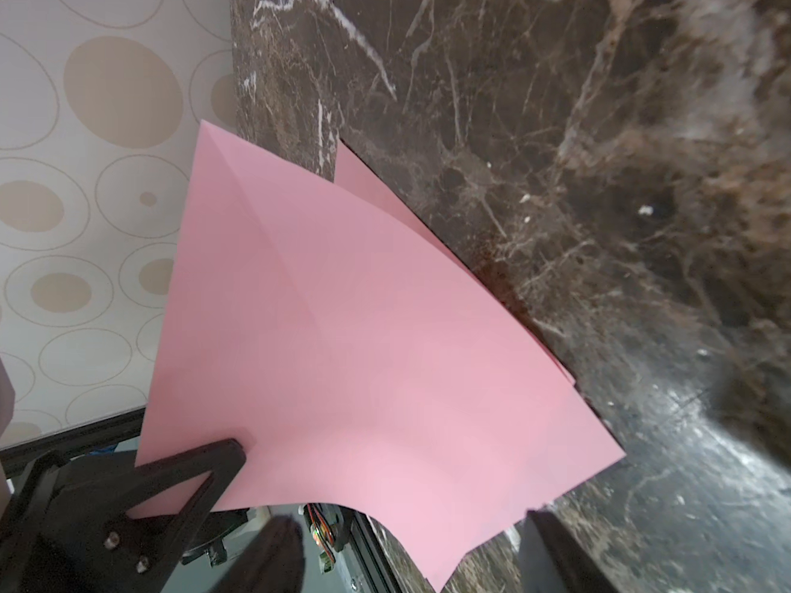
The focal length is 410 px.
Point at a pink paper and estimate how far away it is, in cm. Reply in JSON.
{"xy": [342, 352], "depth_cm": 19.5}
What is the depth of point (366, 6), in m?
0.190
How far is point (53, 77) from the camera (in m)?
0.391
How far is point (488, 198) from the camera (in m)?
0.149
